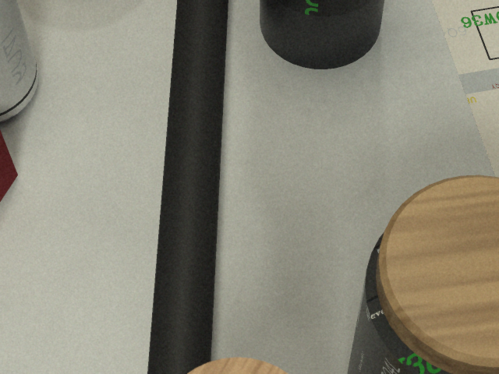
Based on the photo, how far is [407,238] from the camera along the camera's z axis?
0.332 m

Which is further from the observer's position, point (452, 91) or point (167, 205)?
point (452, 91)

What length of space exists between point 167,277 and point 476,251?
148 mm

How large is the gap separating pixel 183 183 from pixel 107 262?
0.049 meters

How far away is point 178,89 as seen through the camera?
0.481m

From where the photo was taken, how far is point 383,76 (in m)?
0.511

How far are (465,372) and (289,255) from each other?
15.4 cm

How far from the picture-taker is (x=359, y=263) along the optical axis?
461mm

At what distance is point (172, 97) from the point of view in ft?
1.583

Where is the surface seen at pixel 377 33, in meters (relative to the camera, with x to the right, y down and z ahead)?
(0.062, -0.075, 0.518)

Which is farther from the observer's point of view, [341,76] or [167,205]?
[341,76]

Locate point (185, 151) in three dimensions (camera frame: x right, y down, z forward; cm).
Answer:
(-2.7, -1.5, 46.1)

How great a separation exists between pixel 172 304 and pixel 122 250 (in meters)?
0.051

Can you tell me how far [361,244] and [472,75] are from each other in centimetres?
10.7

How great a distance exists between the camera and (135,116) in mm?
502

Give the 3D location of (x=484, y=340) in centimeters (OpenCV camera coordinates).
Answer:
(6.9, 4.5, 31.5)

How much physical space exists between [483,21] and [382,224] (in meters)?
0.126

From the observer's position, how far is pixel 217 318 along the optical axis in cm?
45.0

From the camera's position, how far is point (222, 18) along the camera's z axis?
1.658ft

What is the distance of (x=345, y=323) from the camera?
448 mm
